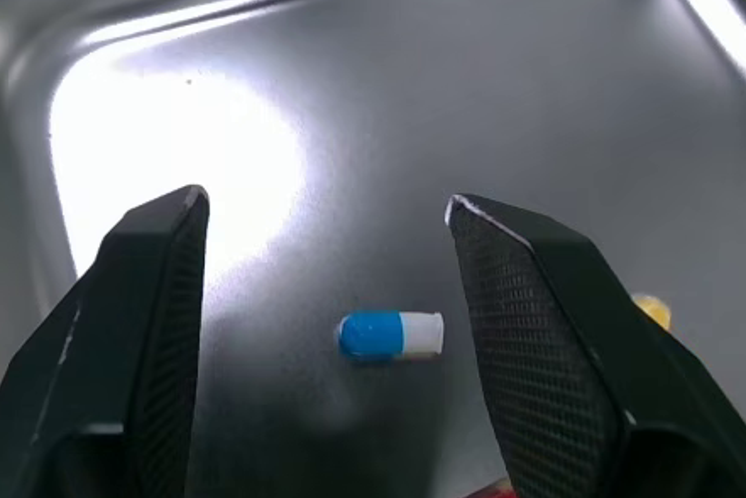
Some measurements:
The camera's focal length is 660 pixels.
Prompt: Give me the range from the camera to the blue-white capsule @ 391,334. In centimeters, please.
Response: 12.1

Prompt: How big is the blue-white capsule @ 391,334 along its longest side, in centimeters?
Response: 2.0

